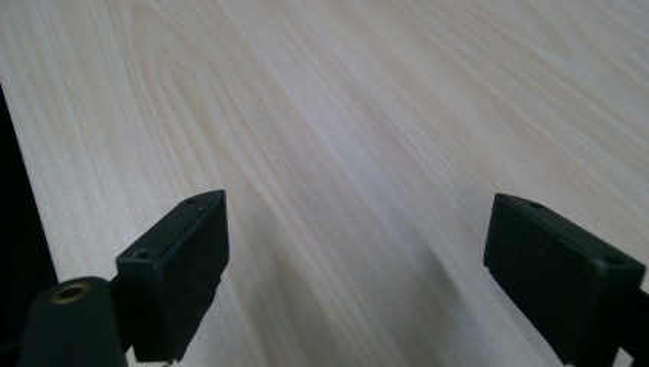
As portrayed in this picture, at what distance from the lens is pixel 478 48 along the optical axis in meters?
0.17

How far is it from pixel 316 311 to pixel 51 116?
0.14 m

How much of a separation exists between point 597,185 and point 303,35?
0.489 feet

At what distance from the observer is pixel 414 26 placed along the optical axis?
17.4 cm

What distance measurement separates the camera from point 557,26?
0.586 feet

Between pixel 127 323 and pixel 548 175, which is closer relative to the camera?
pixel 127 323

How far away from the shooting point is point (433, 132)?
0.15 m

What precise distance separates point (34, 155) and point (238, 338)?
0.11 metres

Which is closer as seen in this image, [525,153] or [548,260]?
[548,260]

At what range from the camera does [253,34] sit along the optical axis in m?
0.17

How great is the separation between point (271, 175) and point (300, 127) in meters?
0.03

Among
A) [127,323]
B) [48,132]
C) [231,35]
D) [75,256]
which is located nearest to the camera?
[127,323]

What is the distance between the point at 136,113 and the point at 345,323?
122 mm

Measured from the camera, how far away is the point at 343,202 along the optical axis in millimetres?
131

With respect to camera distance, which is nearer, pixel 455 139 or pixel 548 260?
pixel 548 260

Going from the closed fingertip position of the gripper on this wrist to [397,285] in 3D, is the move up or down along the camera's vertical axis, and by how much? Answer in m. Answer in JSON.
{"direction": "down", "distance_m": 0.030}

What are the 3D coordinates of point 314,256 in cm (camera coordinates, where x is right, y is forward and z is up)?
(-0.3, 12.2, -2.7)

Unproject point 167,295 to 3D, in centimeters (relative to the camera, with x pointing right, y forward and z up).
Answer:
(-2.9, 6.2, -2.1)

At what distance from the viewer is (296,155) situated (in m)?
0.14

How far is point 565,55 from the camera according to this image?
6.68 inches

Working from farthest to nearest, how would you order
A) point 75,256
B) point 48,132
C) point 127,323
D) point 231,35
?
point 231,35, point 48,132, point 75,256, point 127,323

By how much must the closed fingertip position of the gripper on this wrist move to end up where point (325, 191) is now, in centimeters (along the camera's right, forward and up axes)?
(-0.8, 2.0, 0.3)

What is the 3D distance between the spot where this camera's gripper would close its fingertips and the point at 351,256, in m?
0.02

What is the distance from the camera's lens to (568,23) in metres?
0.18

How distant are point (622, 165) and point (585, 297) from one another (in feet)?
0.38

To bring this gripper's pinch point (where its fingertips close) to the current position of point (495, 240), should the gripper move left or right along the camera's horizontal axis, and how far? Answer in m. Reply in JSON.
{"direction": "right", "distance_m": 0.037}

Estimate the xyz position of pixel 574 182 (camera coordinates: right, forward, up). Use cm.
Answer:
(10.5, 13.9, 0.0)
